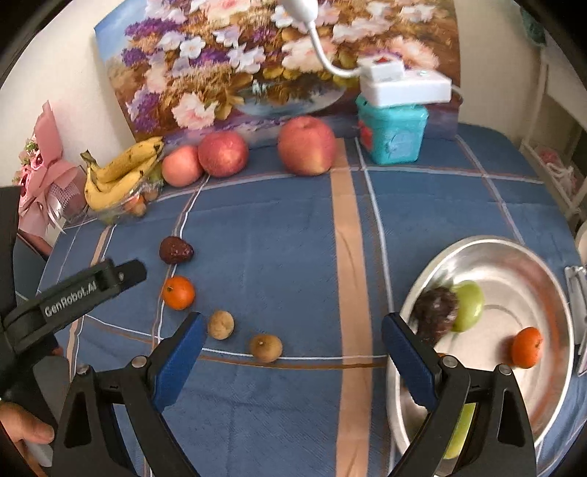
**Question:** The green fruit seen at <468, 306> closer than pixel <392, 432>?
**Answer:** no

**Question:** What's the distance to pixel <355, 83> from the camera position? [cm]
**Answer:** 24.3 cm

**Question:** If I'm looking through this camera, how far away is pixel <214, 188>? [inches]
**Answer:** 11.8 in

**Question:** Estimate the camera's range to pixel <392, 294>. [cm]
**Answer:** 17.9 cm

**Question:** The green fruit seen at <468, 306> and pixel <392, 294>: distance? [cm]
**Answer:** 6.9 cm

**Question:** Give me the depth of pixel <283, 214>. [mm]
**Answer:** 245 mm

